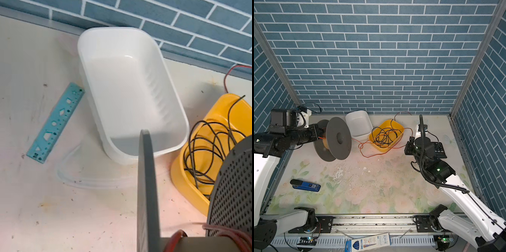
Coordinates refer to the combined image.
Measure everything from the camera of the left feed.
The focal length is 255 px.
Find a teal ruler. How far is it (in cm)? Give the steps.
Pixel: (55, 121)
Edges: (34, 159), (78, 86)
Apparent span = √((78 - 34)² + (159 - 86)²) = 85 px
Real span ≈ 15.6 cm
Distance from the camera = focal length · real span / apparent span = 255 · 15.6 / 85 = 46.8 cm
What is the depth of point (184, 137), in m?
0.467
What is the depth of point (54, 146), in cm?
44.1
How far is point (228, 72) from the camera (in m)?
0.674
